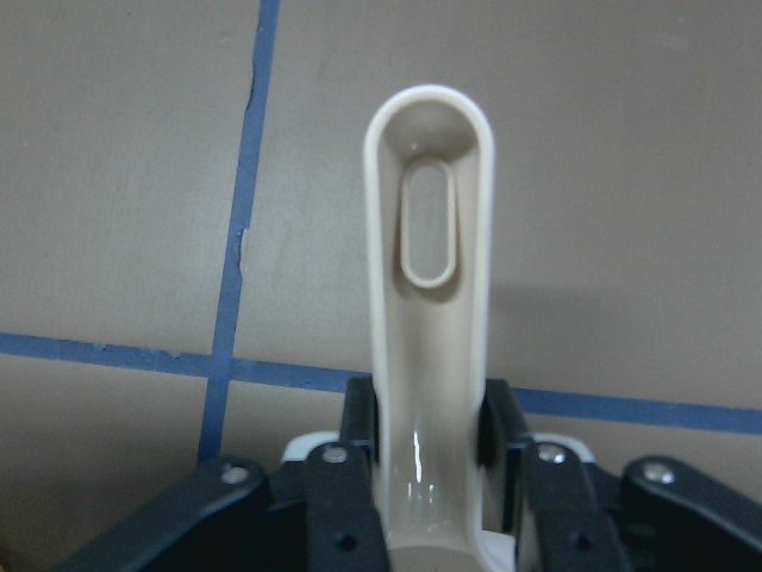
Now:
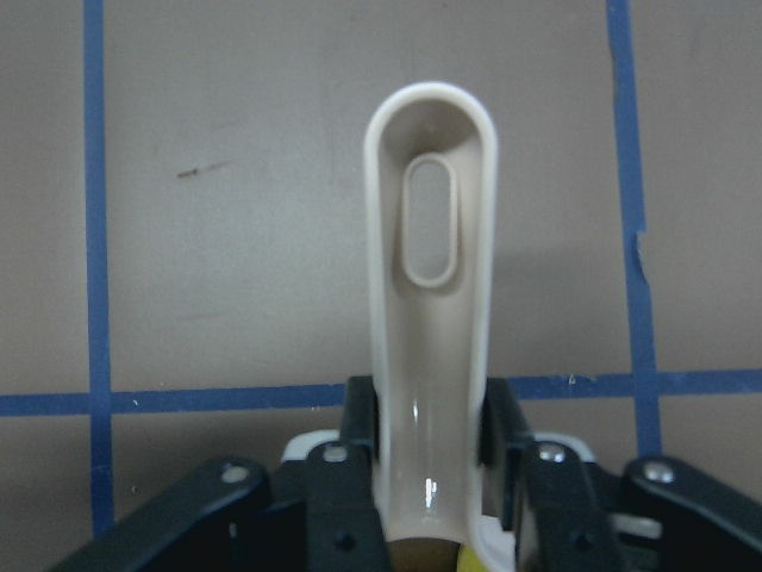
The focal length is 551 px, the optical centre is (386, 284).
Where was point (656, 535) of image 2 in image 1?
on the gripper
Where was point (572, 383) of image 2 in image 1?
[171, 359]
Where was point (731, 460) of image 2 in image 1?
hidden
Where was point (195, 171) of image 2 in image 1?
out of view
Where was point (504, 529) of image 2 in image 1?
moved
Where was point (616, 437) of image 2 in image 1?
[195, 414]
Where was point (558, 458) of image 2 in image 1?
on the gripper
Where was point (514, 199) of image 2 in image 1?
[164, 191]
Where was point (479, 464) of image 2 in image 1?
moved
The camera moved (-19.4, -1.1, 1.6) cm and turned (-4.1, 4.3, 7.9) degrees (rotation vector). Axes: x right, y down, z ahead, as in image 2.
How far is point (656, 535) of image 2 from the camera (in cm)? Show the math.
In image 1: it moves with the camera, so can't triangulate
Depth by eye: about 9.9 cm
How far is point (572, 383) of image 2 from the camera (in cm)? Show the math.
In image 1: (171, 359)
Lens distortion: small
Without the rotation = (171, 359) rotated by (4.1, -4.3, -7.9) degrees = (134, 353)
Parallax in x = 134 - 572 = -438 px
Pixels from centre = 134 - 386 = -252 px
Depth = (focal length * move right - pixels from centre * move ahead) / parallax = (551 * (-19.4) - (-252) * 1.6) / (-438) = (-10689.4 - (-403.2)) / (-438) = -10286.2 / (-438) = 23.5 cm
